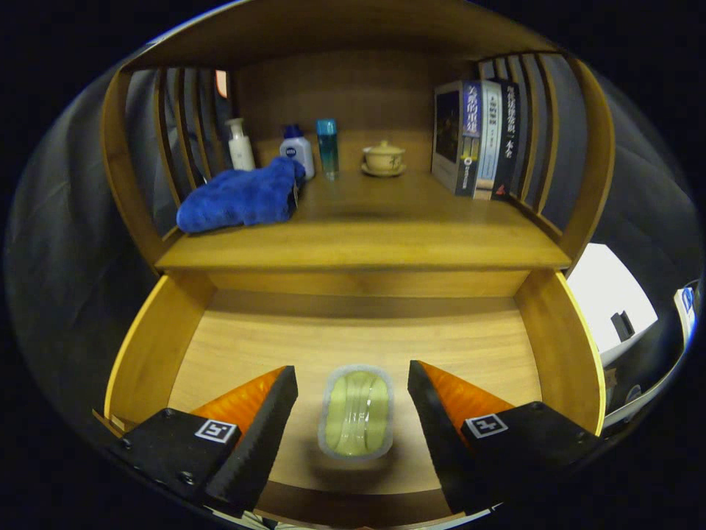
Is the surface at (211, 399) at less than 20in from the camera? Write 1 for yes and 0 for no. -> 1
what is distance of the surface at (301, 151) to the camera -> 412mm
